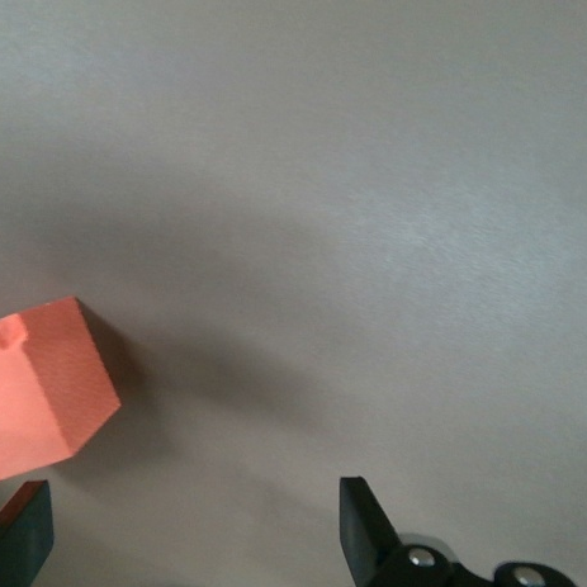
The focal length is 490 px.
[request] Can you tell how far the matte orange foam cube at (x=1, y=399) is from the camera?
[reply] approximately 7.5 inches
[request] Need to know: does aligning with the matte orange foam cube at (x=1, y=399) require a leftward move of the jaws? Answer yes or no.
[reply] yes
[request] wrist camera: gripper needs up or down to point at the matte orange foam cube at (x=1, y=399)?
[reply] up
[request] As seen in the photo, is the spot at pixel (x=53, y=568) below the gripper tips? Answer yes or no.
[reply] yes
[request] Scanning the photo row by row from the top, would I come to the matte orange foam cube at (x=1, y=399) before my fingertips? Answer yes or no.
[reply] yes
